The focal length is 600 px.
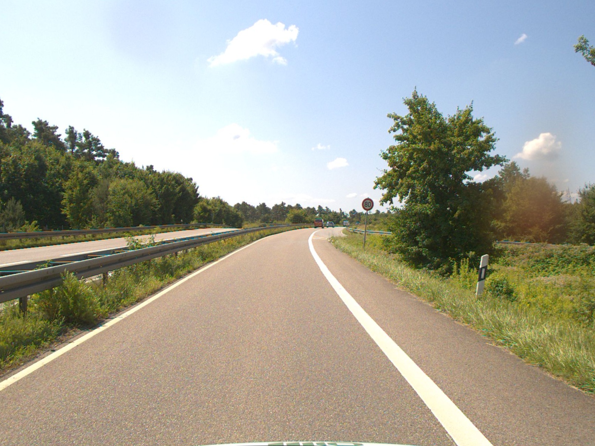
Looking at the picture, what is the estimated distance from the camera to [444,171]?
66.7ft

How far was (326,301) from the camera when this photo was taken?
11.6m

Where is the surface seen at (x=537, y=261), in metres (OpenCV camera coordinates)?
(13.78, 2.13, 34.86)

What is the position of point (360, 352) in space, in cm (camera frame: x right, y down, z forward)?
(74, 145, 708)

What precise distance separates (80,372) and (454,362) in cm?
399

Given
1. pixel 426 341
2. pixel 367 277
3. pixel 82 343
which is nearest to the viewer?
pixel 82 343

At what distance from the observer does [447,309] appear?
10599 millimetres

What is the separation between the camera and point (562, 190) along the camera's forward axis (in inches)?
2512

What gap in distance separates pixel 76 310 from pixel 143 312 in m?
1.43

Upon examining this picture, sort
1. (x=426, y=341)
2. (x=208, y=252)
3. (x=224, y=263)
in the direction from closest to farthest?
(x=426, y=341)
(x=224, y=263)
(x=208, y=252)

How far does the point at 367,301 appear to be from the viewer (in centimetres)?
1154

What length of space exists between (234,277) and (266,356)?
30.2 ft

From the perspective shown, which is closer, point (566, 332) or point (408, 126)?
point (566, 332)

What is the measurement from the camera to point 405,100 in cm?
2176

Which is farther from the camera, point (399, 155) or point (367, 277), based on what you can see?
point (399, 155)

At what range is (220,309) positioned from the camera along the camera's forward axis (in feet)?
33.6

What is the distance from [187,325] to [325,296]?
4.26 m

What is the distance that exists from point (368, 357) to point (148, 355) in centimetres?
247

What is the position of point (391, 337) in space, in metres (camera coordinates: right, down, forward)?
(1.26, 1.46, 8.09)

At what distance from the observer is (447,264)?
20.0m

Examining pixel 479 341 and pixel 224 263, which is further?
pixel 224 263

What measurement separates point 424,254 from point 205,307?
13.0 m

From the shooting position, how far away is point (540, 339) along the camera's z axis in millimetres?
7141
